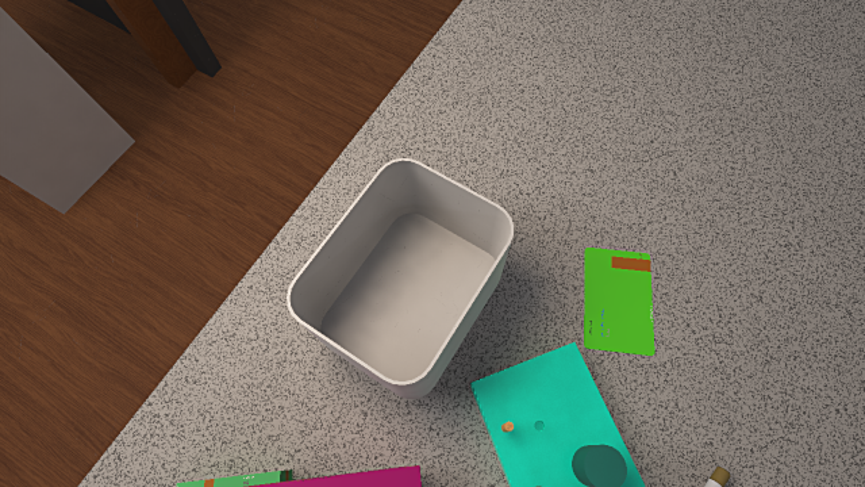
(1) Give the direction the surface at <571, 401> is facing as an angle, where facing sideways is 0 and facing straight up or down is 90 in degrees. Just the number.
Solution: 90
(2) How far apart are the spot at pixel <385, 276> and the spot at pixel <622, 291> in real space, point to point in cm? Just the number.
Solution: 19
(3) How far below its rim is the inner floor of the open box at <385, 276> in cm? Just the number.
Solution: 9
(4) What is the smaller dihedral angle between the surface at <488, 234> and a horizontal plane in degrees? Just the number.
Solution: 90
